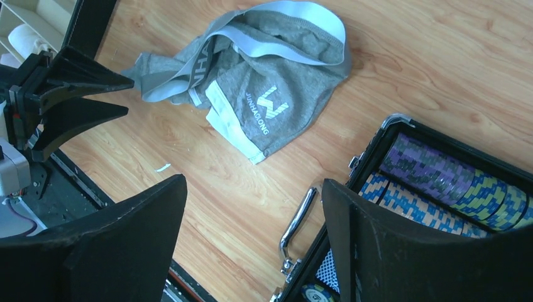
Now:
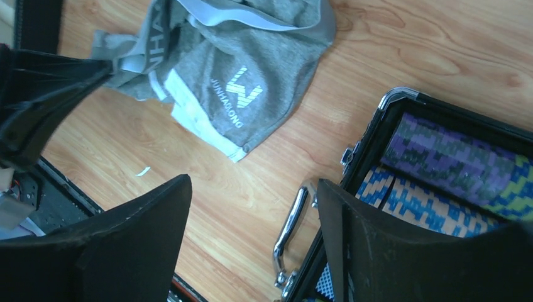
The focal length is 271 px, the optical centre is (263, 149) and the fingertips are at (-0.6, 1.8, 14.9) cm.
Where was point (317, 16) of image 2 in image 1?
[337, 55]
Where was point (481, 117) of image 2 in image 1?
[453, 140]
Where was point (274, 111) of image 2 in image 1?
[295, 124]
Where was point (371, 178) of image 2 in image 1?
[372, 180]
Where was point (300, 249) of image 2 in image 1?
[302, 244]
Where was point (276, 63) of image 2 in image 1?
[301, 87]
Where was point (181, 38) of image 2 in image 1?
[221, 57]
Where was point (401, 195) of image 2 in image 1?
[394, 194]
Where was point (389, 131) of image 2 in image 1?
[387, 145]
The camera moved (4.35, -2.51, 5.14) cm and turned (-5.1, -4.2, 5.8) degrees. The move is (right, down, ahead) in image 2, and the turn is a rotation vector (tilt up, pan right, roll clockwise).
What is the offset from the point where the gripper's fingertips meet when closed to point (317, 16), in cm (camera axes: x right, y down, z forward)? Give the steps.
In image 1: (337, 55)
Lens distortion: small
Without the rotation = (337, 55) rotated by (5.1, 4.2, -5.8) degrees = (350, 16)
Parallax in x = 350 - 317 = 33 px
Pixels from centre = 350 - 263 = 87 px
Depth = (focal length · move right - pixels from centre · move ahead) / parallax = (271 · 4.35 - 87 · 5.14) / 33 = (1178.85 - 447.18) / 33 = 731.67 / 33 = 22.2 cm
Right of the camera = (x - centre x) · depth / focal length = (317 - 263) · 22.2 / 271 = 4.4 cm
Down from the camera = (y - centre y) · depth / focal length = (16 - 149) · 22.2 / 271 = -10.9 cm
From the fingertips = (right, down, depth) - fingertips = (4.4, -10.9, 22.2) - (-0.6, 1.8, 14.9) = (5.0, -12.7, 7.3) cm
Between the fingers? no
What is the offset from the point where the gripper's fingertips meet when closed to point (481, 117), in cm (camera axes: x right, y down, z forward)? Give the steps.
In image 1: (453, 140)
Lens distortion: small
Without the rotation = (453, 140) rotated by (5.1, 4.2, -5.8) degrees = (483, 93)
Parallax in y = 93 - 117 = -24 px
Pixels from centre = 93 - 149 = -56 px
Depth = (focal length · move down - pixels from centre · move ahead) / parallax = (271 · (-2.51) - (-56) · 5.14) / (-24) = (-680.21 - (-287.84)) / (-24) = -392.37 / (-24) = 16.3 cm
Right of the camera ≈ 13.3 cm
Down from the camera ≈ -1.9 cm
From the fingertips = (right, down, depth) - fingertips = (13.3, -1.9, 16.3) - (-0.6, 1.8, 14.9) = (13.9, -3.7, 1.4) cm
Between the fingers? no
